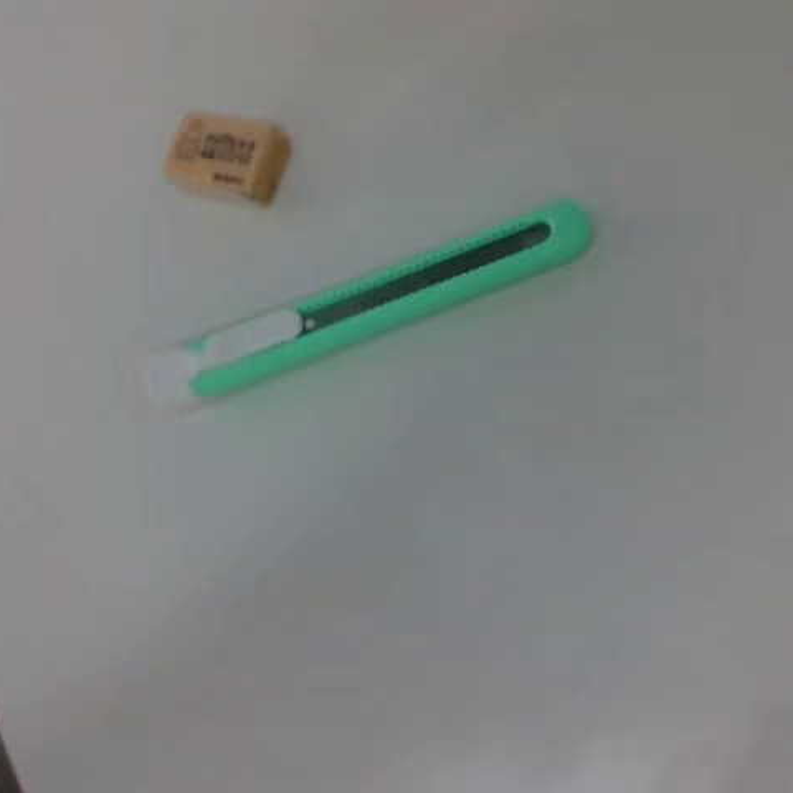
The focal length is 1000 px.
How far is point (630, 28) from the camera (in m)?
0.28
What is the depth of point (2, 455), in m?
0.30
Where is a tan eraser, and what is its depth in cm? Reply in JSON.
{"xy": [222, 156], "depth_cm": 29.2}
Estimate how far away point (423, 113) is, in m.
0.29
